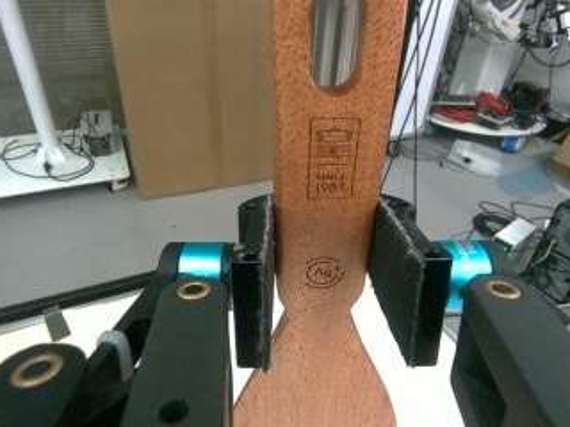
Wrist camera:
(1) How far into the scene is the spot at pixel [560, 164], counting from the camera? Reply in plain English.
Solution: The spot at pixel [560, 164] is at a depth of 224cm.
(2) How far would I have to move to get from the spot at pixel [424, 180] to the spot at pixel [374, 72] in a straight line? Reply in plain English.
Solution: The spot at pixel [424, 180] and the spot at pixel [374, 72] sit about 222cm from each other.
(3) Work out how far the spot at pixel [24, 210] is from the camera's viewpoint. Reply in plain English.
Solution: In camera coordinates, the spot at pixel [24, 210] has a depth of 170cm.
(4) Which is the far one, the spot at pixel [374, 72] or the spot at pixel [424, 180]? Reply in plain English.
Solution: Between the spot at pixel [374, 72] and the spot at pixel [424, 180], the object deeper in the scene is the spot at pixel [424, 180].
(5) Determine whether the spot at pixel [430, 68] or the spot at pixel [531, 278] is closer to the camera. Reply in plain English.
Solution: Comparing how far the spot at pixel [430, 68] and the spot at pixel [531, 278] are from the camera, the nearer is the spot at pixel [531, 278].
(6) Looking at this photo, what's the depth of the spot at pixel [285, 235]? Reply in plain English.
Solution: Measured from the camera, the spot at pixel [285, 235] is 10cm away.
